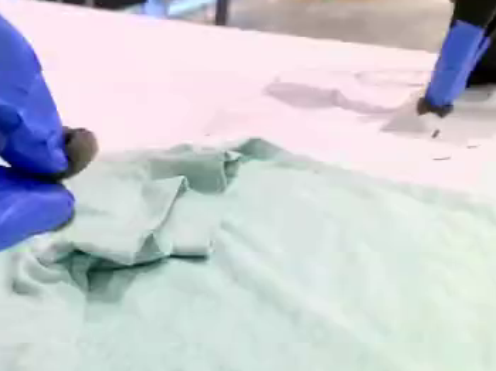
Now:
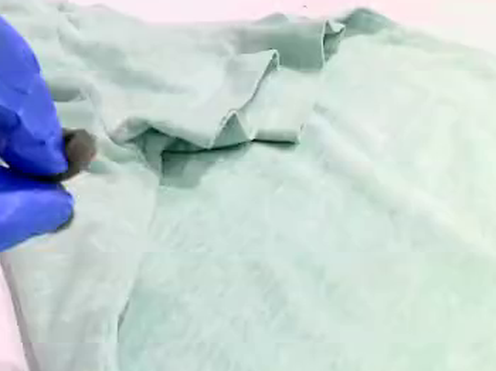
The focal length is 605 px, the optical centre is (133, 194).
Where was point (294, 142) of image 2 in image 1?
[205, 256]
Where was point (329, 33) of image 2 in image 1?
[228, 160]
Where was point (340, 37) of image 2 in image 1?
[238, 163]
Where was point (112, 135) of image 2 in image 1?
[40, 257]
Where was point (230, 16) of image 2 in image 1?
[144, 147]
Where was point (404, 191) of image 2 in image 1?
[303, 296]
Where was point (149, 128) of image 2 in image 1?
[74, 249]
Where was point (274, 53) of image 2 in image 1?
[182, 178]
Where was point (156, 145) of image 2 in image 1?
[81, 265]
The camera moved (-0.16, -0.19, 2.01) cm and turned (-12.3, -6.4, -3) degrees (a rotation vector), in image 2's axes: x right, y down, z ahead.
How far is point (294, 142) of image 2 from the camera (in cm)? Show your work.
Same point in image 1: (205, 256)
Lens distortion: too large to triangulate
Depth ≈ 21.6 cm
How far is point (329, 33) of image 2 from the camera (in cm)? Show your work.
Same point in image 1: (228, 160)
Lens distortion: too large to triangulate
Depth ≈ 26.1 cm
